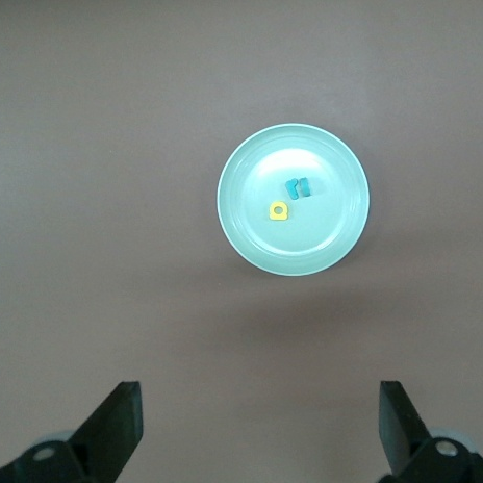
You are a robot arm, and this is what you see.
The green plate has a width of 19.7 centimetres.
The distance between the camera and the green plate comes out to 54.8 centimetres.
